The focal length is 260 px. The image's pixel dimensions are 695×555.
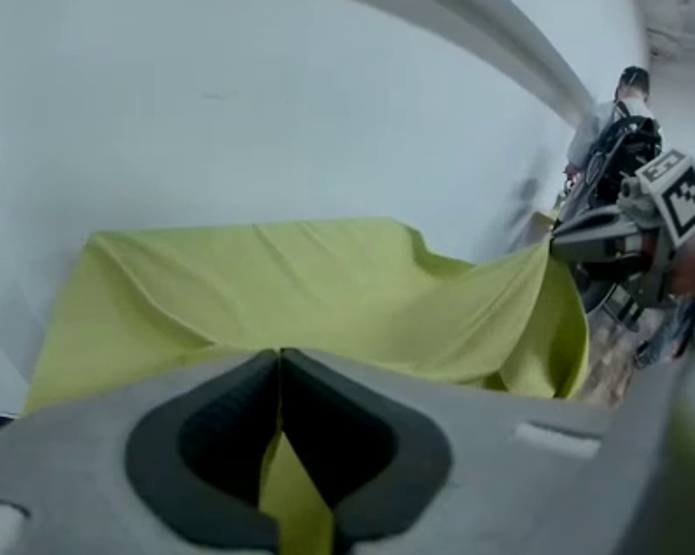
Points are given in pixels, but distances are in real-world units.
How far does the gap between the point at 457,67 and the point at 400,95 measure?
0.269 m

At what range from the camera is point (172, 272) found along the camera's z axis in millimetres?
393

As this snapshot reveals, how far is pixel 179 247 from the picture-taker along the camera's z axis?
0.450 metres

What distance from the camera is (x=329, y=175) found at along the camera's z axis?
711mm

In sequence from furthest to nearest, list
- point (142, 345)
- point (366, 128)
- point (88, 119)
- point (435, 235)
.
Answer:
point (435, 235)
point (366, 128)
point (88, 119)
point (142, 345)

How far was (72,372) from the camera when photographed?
0.676 feet

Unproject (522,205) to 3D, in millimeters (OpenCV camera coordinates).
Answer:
(1052, -376, 1467)

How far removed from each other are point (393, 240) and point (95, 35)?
0.839 metres

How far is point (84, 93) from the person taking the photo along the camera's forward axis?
10.96 inches

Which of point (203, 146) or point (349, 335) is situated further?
point (203, 146)

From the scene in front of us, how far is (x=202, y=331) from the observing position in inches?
12.79

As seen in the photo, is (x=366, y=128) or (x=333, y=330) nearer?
(x=333, y=330)

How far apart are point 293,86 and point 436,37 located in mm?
495

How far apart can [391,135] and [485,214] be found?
78.3cm

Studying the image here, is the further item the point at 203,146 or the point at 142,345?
the point at 203,146

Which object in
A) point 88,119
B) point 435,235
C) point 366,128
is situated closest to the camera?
point 88,119

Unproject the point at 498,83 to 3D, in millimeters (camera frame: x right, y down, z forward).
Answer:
(629, -701, 829)

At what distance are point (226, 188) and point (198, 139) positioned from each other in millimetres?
143

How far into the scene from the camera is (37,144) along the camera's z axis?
270 millimetres

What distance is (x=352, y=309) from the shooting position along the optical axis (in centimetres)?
44.9

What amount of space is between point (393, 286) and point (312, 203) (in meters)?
0.357

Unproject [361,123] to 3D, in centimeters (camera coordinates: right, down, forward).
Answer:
(5.5, -41.8, 65.9)

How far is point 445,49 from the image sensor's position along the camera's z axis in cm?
64.1
